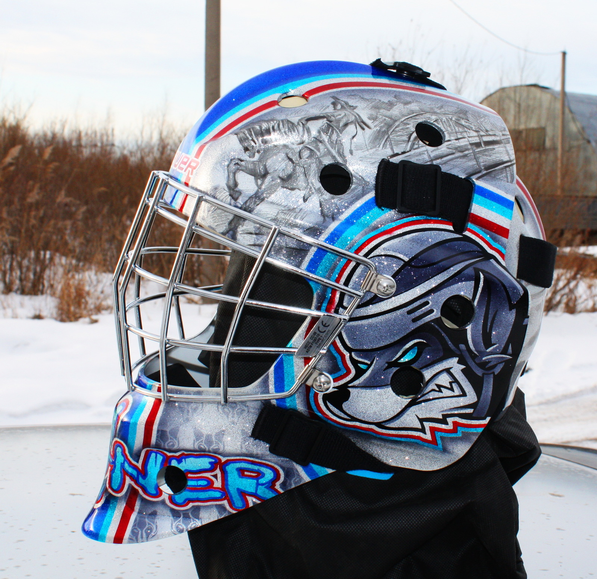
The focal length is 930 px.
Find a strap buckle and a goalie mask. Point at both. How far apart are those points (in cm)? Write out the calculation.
Strap buckle: pixel (422, 186), depth ≈ 57.7 cm
Goalie mask: pixel (316, 294), depth ≈ 58.7 cm
Difference in the image plane ≈ 9.4 cm
Depth difference = 58.7 - 57.7 = 1.0 cm
Total distance = sqrt(difference in the image plane^2 + depth difference^2) = sqrt(9.4^2 + 1.0^2) = 9.5 cm
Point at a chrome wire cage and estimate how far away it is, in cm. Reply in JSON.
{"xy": [213, 293], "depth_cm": 58.4}
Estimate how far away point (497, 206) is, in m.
0.594
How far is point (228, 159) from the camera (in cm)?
58.9
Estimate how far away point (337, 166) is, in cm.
58.5
